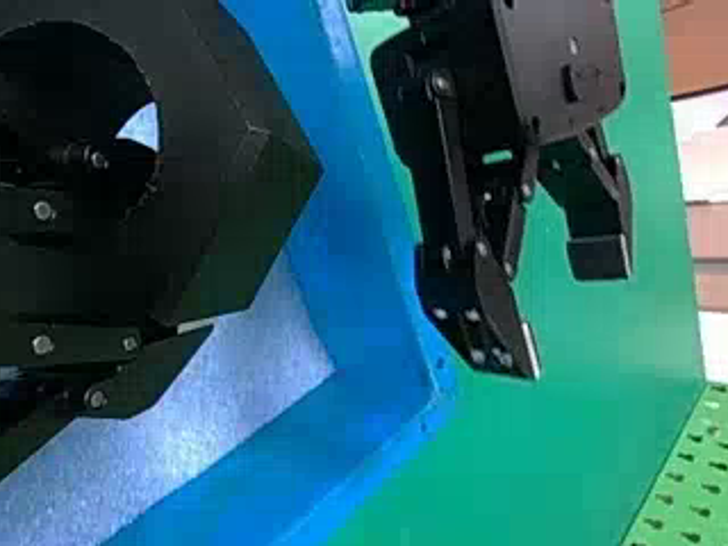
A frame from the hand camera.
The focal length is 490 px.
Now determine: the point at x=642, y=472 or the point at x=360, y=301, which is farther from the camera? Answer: The point at x=642, y=472
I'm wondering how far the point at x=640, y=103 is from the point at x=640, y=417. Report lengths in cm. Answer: About 46.0 centimetres
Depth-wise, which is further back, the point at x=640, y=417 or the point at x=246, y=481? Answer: The point at x=640, y=417
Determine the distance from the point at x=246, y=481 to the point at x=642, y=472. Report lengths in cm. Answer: About 68.6 centimetres
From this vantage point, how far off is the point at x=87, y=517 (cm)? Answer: About 24.6 centimetres
